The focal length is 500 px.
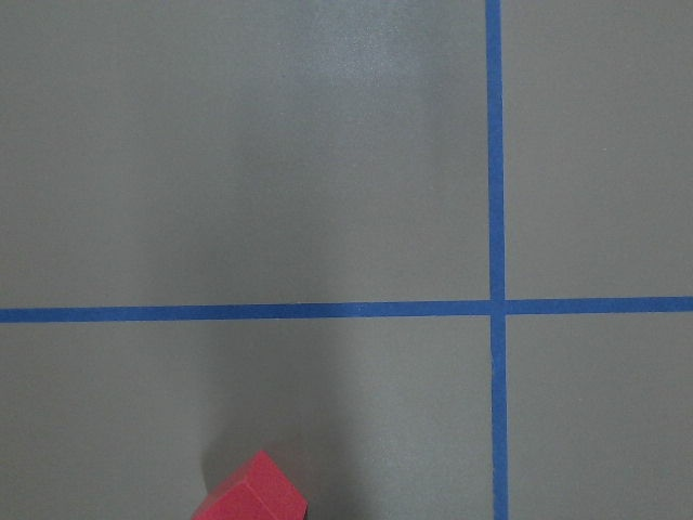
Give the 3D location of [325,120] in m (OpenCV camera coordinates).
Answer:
(-0.014, -0.093, 0.337)

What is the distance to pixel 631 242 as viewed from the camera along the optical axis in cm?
33.1

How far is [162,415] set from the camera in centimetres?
34.7

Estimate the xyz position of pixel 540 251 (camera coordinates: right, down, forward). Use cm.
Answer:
(13.0, -0.4, 33.3)

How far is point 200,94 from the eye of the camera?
340mm

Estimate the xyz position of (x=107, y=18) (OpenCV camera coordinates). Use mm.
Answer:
(-164, -164, 341)

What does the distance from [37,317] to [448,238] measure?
0.953 feet

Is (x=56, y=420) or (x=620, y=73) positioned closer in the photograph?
(x=620, y=73)

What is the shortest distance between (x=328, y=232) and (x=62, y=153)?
0.193 meters

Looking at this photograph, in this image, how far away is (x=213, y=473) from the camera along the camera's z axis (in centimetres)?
34.7

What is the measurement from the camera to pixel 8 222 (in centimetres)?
34.8

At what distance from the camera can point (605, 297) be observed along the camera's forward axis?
0.332 metres

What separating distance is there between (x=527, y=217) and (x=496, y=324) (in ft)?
0.245

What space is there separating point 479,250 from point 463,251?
0.033 feet

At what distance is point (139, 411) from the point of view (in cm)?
34.7

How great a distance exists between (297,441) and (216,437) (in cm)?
5.7

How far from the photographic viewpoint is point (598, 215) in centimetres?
33.1

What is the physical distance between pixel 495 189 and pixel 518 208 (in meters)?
0.020

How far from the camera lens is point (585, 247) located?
33.2 cm
